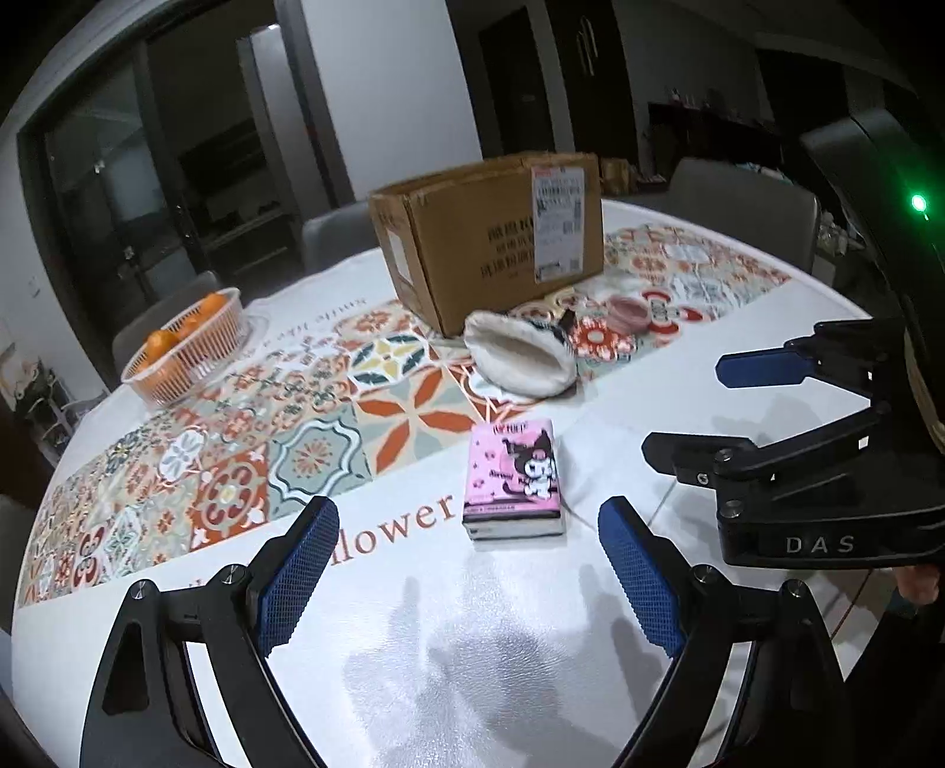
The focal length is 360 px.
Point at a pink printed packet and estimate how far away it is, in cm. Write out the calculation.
Location: (513, 500)
Edge pixels: (466, 484), (557, 475)
Span in pixels = √((557 - 466)² + (484 - 475)²) = 91 px
Actual span ≈ 5.0 cm
Distance = focal length · actual span / span in pixels = 360 · 5.0 / 91 = 19.8 cm
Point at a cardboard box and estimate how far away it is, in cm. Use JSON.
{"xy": [458, 233], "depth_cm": 30.1}
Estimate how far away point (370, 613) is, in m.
0.174
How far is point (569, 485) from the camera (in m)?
0.212
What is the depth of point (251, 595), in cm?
6.5
